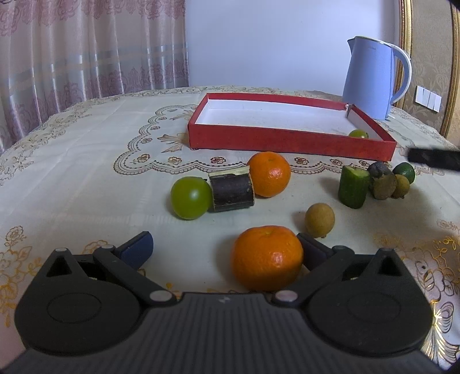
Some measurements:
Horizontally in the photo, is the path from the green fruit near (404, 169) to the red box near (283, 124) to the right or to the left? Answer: left
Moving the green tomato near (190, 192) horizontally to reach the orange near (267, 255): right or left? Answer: right
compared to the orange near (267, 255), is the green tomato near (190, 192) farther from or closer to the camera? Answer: farther
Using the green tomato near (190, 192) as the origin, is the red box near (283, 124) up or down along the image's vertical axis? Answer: up
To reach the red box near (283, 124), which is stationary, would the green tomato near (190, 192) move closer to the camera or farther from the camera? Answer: farther
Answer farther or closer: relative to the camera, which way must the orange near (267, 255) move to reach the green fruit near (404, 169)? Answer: farther
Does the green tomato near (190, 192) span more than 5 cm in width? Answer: no
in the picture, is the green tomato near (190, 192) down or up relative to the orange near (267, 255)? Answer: up
